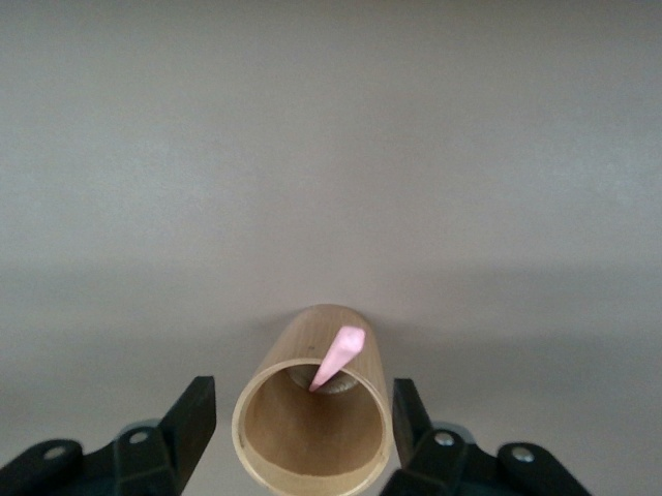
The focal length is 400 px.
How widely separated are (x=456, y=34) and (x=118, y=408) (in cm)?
41.7

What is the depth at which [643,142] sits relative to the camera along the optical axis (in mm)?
302

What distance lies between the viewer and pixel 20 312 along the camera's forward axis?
344 millimetres

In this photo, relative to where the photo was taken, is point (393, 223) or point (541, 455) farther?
point (393, 223)

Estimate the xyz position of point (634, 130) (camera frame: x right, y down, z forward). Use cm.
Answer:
(22.9, -9.1, 30.2)

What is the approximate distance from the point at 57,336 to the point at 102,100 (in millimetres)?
205

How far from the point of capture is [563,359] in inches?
12.64

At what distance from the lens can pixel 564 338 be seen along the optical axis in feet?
1.048

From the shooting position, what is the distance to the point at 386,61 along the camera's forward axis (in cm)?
30.8

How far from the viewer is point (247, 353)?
33.6 cm

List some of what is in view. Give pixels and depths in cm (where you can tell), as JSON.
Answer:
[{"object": "wooden cup", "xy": [314, 423], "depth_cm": 27.8}, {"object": "chopstick", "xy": [338, 358]}]

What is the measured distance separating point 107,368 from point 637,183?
459mm

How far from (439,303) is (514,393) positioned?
9.8cm

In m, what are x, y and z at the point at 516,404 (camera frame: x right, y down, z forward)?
(0.150, 0.128, 0.327)

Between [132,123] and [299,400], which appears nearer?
[299,400]

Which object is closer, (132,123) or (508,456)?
(508,456)

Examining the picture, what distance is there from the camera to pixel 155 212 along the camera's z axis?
1.079 ft

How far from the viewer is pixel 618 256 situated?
1.021ft
